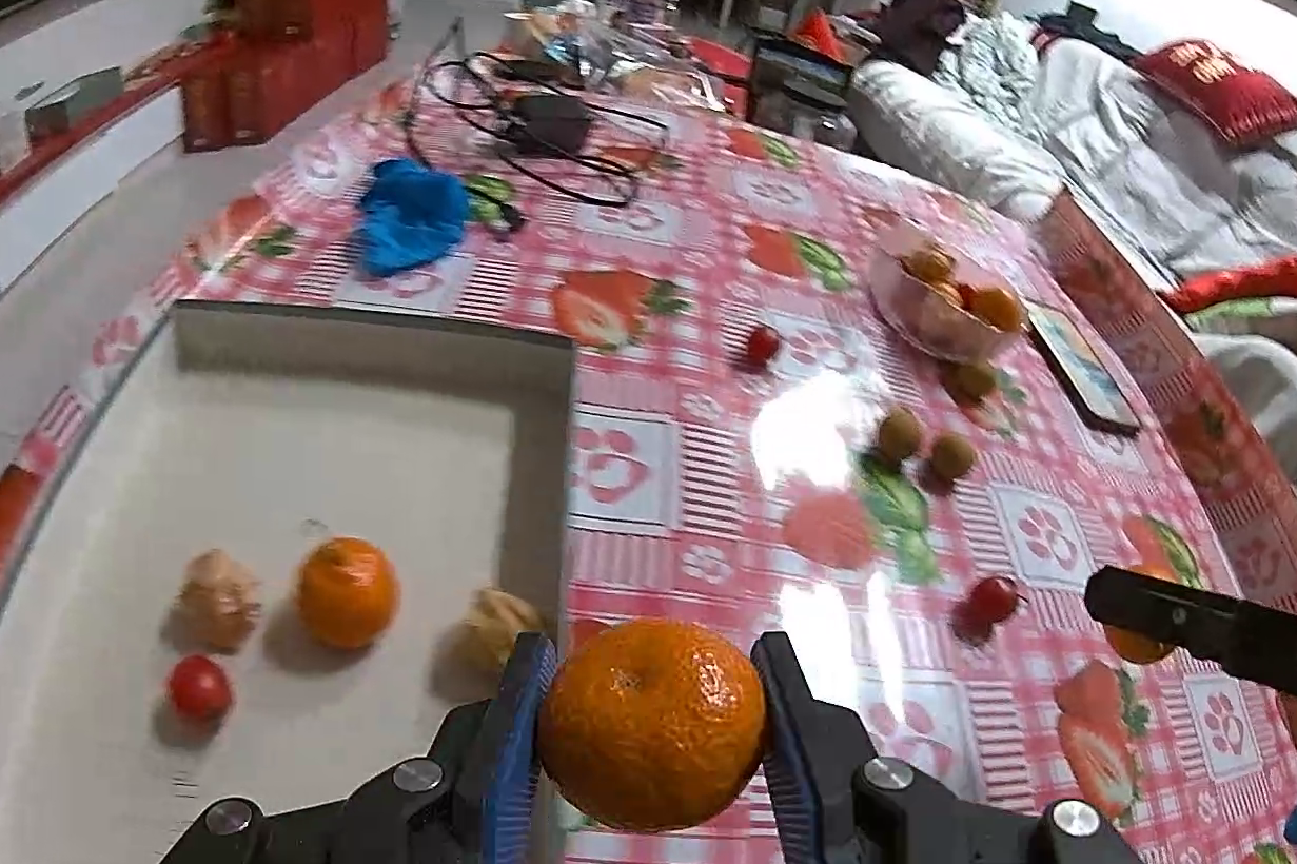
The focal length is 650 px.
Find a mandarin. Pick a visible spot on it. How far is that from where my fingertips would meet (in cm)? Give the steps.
Where the fingertips would meet: pixel (648, 657), depth ≈ 13.1 cm
Mandarin: pixel (651, 724), depth ≈ 9.0 cm
Forward = object depth − fingertip depth = 9.0 − 13.1 = -4.1 cm
Right of the fingertips ≈ 0.0 cm
Down from the fingertips ≈ 0.0 cm
Total distance = √(forward² + right² + down²) = √((-4.1)² + 0.0² + 0.0²) = 4.1 cm
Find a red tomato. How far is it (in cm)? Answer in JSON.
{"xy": [200, 690], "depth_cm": 15.6}
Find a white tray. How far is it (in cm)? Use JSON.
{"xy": [258, 433], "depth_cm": 24.7}
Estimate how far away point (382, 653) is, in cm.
20.1
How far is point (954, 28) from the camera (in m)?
2.043
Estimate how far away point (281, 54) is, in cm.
151.5
